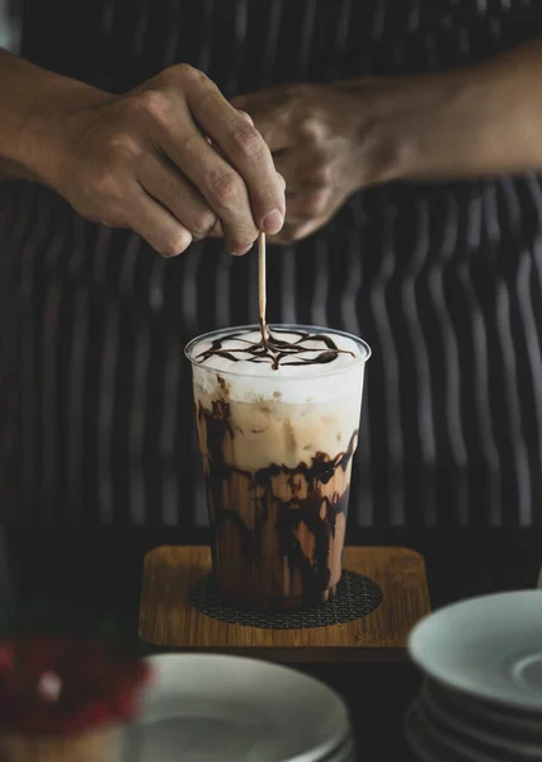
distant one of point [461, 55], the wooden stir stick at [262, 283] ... Point [461, 55]
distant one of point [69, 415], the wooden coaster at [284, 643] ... Point [69, 415]
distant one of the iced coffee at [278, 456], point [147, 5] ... Point [147, 5]
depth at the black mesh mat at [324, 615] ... 91.2 centimetres
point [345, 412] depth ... 92.1 centimetres
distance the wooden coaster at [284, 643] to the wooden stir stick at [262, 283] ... 18.0 centimetres
